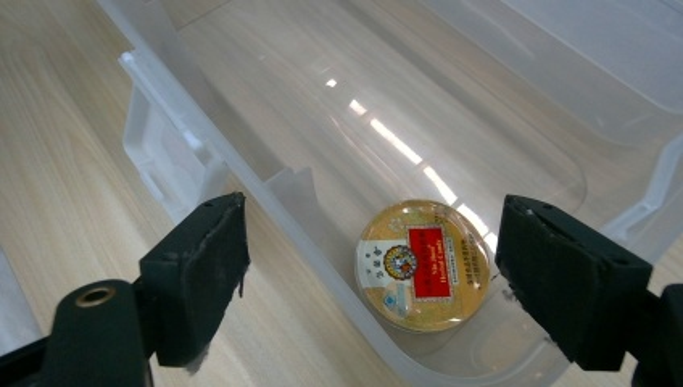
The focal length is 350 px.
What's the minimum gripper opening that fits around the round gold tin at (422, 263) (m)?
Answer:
0.067 m
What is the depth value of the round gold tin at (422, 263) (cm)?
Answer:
17.9 cm
